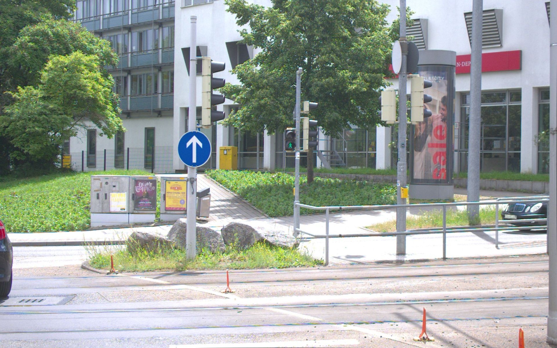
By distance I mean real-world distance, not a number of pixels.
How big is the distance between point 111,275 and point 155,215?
13295 mm

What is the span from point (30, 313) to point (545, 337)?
6.02 meters

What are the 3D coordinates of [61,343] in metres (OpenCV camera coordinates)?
(-2.03, 1.63, 9.39)

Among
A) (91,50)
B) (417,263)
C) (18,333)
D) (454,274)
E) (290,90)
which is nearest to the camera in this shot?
(18,333)

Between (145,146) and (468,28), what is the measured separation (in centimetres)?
3476

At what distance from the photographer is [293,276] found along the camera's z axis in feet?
49.1

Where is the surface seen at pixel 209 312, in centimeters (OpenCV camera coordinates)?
(-76, 160, 1121)

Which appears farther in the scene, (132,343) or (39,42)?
(39,42)

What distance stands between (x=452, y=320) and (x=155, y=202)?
19.7 meters

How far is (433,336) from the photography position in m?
8.38

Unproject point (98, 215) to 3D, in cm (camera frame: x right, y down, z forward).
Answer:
(-557, 140, 3108)

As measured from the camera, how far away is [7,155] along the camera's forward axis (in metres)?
53.1

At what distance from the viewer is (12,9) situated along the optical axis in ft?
172

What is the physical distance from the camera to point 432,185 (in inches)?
1248

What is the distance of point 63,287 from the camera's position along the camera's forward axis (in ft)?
46.9

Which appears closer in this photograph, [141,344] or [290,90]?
[141,344]

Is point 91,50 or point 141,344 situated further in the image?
point 91,50

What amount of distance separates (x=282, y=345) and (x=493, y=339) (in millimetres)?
1928

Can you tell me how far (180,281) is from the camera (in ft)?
48.8

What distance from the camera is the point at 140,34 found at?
233 ft

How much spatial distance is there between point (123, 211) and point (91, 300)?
55.1ft

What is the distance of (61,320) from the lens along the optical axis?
35.6 ft

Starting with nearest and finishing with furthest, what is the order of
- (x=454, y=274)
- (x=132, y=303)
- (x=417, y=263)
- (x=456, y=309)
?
(x=456, y=309)
(x=132, y=303)
(x=454, y=274)
(x=417, y=263)
